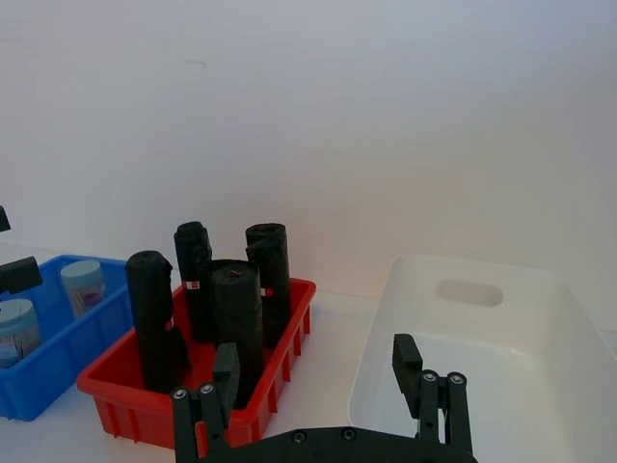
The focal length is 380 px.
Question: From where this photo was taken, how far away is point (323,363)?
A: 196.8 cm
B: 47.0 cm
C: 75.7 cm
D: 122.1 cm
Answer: B

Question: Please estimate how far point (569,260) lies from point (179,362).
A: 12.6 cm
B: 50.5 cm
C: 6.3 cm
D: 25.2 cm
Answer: B

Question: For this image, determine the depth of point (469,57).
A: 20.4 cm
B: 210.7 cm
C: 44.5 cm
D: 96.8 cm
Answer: C

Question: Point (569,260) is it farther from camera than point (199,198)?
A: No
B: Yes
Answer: A

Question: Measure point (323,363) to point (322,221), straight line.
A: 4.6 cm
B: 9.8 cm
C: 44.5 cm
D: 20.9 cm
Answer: D

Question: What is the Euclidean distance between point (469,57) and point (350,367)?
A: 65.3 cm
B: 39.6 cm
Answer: B

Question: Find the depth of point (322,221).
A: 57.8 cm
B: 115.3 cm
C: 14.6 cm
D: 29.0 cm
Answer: A

